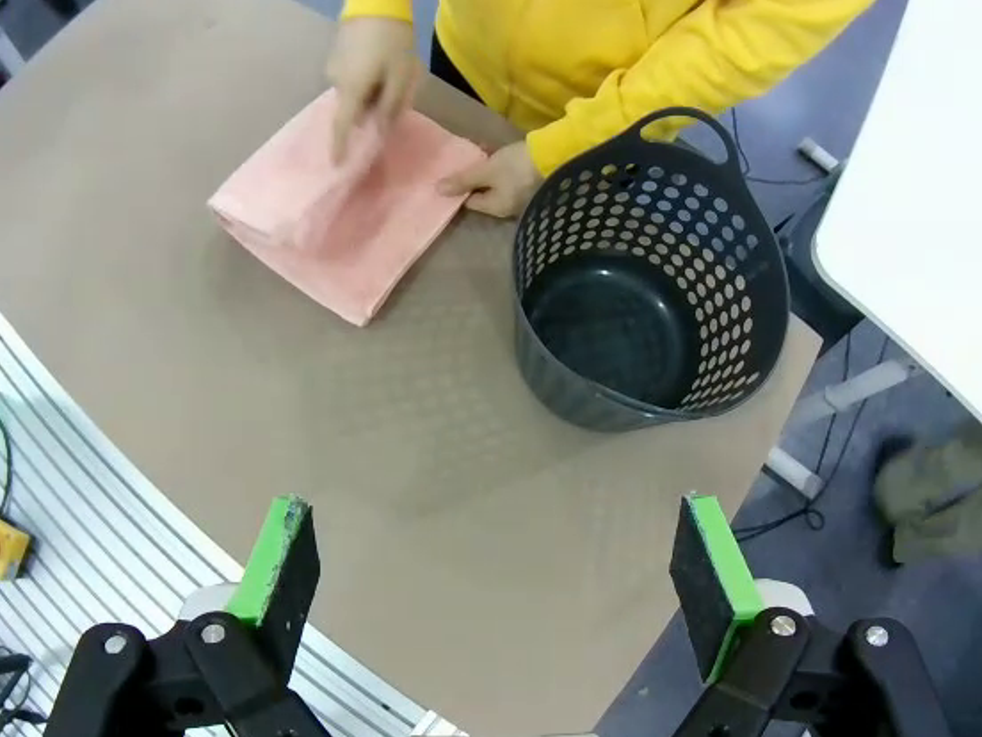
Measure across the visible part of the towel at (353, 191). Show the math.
True size ≈ 20.5 cm
Edge pixels: (279, 132), (424, 248)
Size in pixels = sqrt((424 - 279)^2 + (248 - 132)^2) = 186 px
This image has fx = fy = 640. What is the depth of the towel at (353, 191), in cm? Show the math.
Depth = focal length * true size / size in pixels = 640 * 20.5 / 186 = 70.5 cm
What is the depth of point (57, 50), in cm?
79.5
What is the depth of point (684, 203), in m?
0.574
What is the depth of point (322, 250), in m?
0.691
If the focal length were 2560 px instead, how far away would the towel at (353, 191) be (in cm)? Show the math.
Depth = focal length * true size / size in pixels = 2560 * 20.5 / 186 = 282.2 cm
